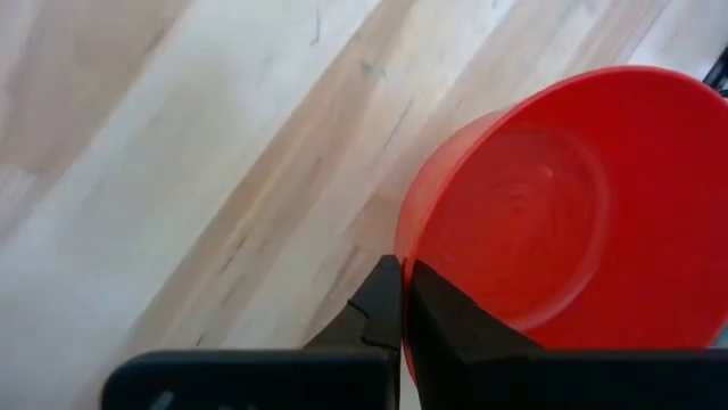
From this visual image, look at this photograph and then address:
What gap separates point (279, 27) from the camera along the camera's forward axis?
0.135m

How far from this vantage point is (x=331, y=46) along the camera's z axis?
14.6 centimetres

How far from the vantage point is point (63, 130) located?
0.114 metres

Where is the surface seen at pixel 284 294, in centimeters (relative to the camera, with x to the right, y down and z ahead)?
(-3.8, 3.9, 16.8)

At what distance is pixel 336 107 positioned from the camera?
15.4cm

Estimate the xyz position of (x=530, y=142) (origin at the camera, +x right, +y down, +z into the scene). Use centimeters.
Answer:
(6.3, -2.6, 14.3)

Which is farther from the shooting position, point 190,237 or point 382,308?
point 190,237

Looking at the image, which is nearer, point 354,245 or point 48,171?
point 48,171

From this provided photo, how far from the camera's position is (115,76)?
0.116m

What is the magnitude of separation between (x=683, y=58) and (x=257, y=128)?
30.4 centimetres

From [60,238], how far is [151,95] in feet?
0.185

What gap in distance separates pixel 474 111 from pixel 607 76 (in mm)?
82

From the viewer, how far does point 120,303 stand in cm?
13.5

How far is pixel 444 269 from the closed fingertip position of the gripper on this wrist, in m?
0.040

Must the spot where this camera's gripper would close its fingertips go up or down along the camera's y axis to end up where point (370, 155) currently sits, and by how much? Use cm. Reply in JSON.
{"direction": "up", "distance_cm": 4.3}

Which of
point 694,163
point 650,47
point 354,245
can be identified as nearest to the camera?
point 694,163

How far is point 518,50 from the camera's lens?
0.193 metres

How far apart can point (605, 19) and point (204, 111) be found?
0.233 metres

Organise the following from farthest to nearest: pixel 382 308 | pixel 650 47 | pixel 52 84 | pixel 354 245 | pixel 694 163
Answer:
1. pixel 650 47
2. pixel 354 245
3. pixel 694 163
4. pixel 52 84
5. pixel 382 308

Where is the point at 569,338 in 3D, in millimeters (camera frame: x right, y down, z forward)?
(85, 55, 154)

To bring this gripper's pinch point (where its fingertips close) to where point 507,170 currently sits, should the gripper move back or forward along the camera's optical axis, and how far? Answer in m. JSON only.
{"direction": "forward", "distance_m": 0.034}

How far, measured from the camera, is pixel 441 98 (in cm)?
17.8

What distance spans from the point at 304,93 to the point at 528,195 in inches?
3.91

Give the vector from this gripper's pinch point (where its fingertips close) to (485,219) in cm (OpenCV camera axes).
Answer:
(3.7, -1.5, 3.8)

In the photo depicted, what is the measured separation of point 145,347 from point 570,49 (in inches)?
10.29

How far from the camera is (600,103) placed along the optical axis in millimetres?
127
